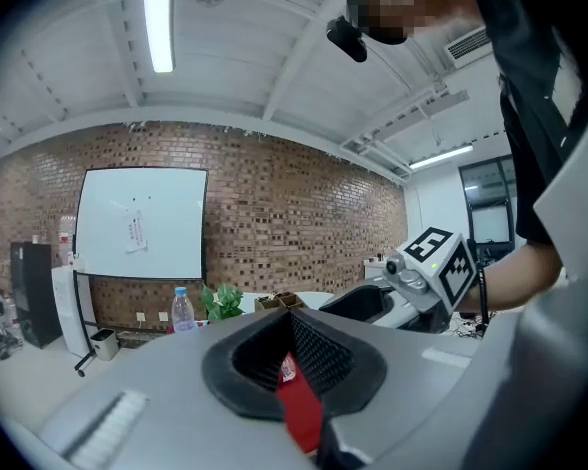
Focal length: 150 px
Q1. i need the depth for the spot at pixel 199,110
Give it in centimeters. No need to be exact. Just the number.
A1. 131

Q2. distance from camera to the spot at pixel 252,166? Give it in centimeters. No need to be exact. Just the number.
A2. 160

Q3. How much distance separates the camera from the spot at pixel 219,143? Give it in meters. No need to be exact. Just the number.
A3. 1.44

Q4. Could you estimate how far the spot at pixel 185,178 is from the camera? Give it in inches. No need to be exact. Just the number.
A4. 40

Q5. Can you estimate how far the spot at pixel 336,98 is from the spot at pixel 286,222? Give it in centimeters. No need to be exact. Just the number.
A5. 177

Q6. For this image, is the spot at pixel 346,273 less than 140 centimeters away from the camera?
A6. No

